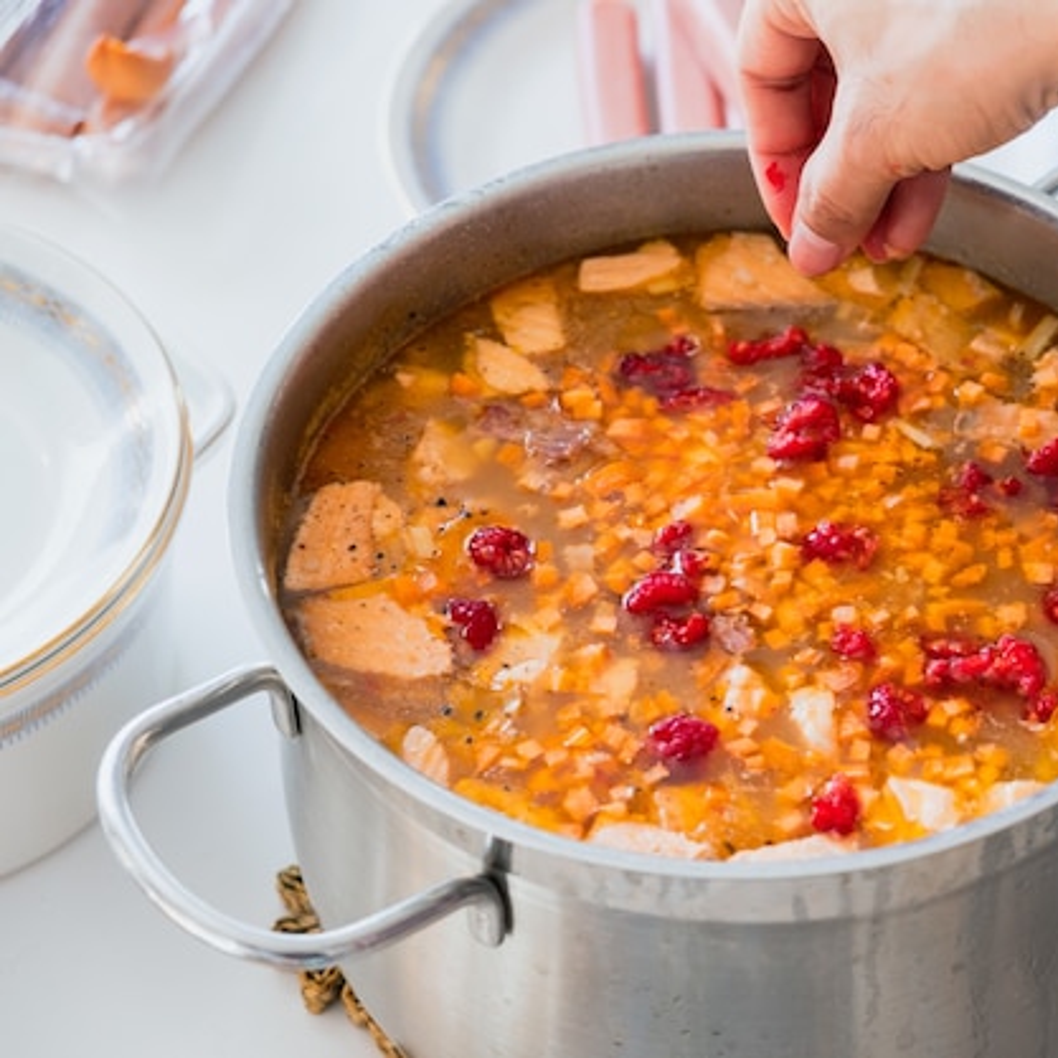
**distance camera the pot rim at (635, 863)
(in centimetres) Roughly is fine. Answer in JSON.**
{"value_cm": 73}

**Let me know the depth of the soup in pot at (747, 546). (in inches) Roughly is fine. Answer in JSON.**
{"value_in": 35}

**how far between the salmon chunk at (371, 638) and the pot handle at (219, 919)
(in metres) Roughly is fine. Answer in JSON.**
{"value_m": 0.12}

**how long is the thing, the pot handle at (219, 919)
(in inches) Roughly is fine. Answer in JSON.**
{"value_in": 4}

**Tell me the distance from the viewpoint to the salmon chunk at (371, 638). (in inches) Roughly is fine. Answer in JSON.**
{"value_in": 34}

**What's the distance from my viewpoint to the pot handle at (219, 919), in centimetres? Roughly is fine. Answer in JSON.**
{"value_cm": 75}

